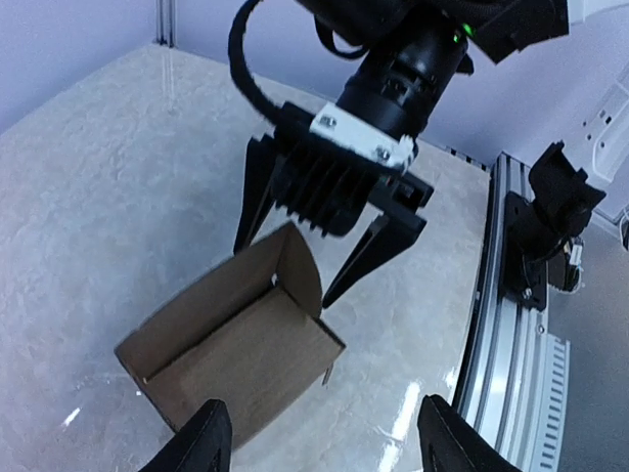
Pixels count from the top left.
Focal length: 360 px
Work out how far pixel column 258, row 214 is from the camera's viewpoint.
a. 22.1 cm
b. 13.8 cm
a
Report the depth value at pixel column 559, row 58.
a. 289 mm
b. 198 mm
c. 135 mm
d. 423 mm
d
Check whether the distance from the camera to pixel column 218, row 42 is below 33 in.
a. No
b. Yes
b
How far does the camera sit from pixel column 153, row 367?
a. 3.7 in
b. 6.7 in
b
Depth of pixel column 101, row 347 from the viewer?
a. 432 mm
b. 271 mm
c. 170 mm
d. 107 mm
b
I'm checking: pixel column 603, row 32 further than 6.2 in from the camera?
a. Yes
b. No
a
